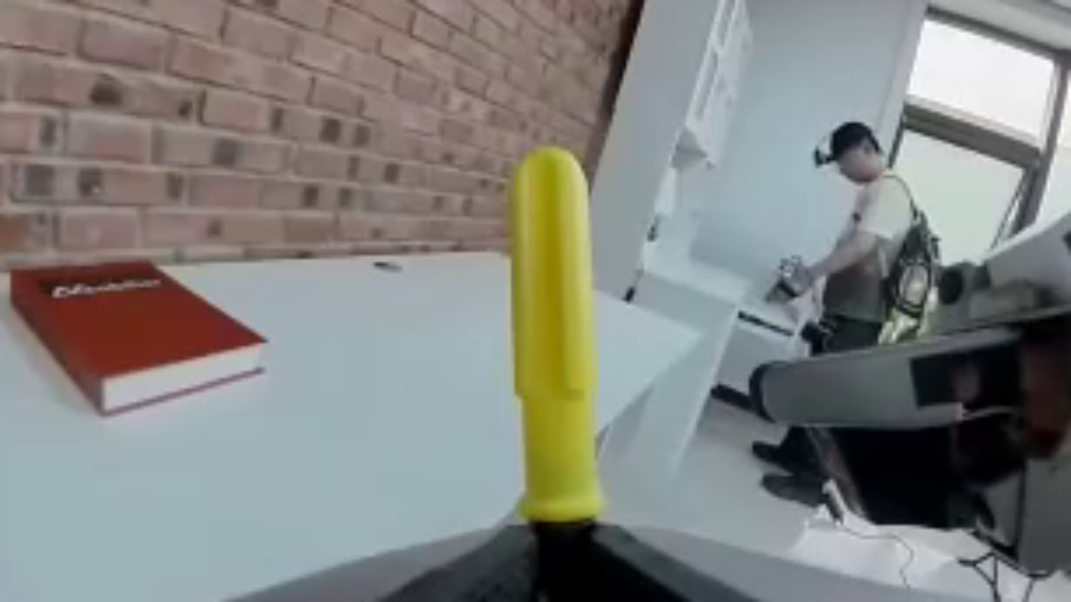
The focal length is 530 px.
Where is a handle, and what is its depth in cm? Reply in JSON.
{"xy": [551, 327], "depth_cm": 11.5}
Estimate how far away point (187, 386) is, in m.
0.407
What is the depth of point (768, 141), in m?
2.758
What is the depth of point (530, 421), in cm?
11.4
